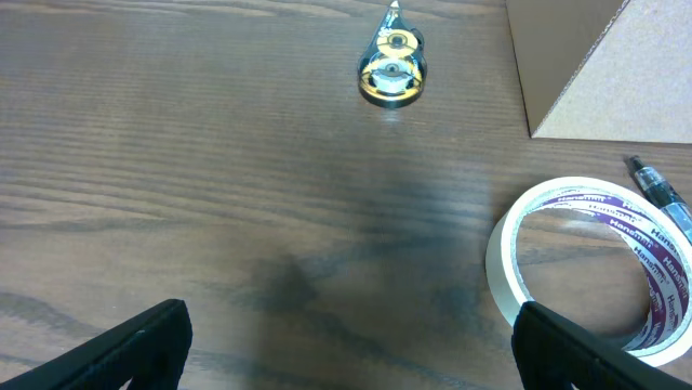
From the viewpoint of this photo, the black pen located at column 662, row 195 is 19 cm away.
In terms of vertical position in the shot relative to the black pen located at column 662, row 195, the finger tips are further down.
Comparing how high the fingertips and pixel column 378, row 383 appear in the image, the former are higher.
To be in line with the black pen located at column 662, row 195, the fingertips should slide 17 cm to the right.
